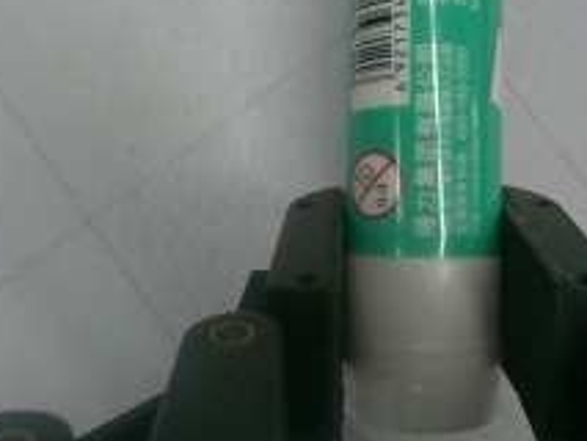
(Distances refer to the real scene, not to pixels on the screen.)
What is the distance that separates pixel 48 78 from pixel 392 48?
96 mm

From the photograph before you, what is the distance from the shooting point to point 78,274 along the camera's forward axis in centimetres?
13.9

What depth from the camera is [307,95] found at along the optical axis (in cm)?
13.4

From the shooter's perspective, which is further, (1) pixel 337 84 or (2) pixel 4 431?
(1) pixel 337 84

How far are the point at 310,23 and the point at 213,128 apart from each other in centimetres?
3.2

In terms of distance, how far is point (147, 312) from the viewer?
13.7 centimetres

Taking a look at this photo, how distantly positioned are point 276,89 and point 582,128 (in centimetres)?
6.9

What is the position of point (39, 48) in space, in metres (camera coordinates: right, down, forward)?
(-0.057, -0.039, 0.142)

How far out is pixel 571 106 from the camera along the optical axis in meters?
0.126

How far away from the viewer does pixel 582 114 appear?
0.126 meters

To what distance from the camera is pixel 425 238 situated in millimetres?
74

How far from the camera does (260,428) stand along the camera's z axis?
0.184 ft

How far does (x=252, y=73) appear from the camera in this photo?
136 mm

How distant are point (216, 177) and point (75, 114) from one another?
1.38 inches

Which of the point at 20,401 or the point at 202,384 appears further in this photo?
the point at 20,401

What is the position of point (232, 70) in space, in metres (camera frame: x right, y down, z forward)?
(-0.013, -0.034, 0.136)

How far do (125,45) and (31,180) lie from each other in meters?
0.037

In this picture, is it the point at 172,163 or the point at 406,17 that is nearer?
the point at 406,17

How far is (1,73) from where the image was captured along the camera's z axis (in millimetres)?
143

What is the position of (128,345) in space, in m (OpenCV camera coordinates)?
(-0.036, 0.028, 0.138)

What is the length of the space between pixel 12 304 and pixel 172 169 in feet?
0.152
